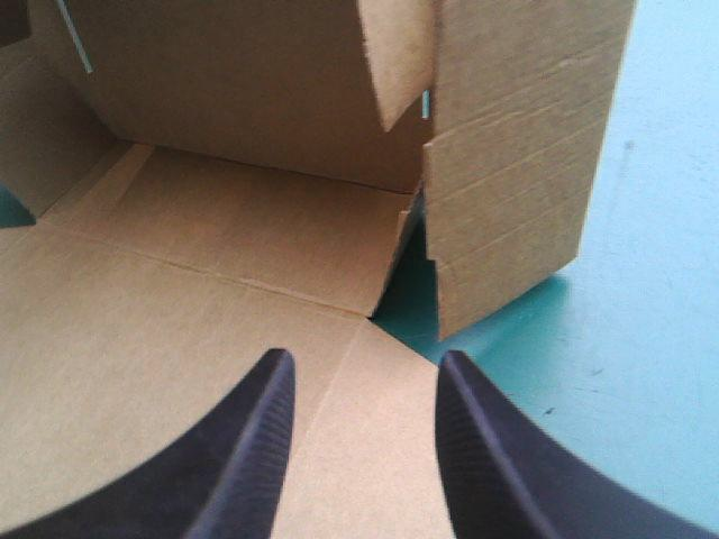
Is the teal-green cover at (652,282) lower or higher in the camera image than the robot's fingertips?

In the camera image, the teal-green cover at (652,282) appears higher than the robot's fingertips.

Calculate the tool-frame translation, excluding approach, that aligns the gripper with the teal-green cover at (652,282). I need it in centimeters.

Go 16.1 cm to the right and 5.7 cm down.

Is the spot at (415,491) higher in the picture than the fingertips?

No.

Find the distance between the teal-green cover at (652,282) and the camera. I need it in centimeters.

About 31.1 cm.

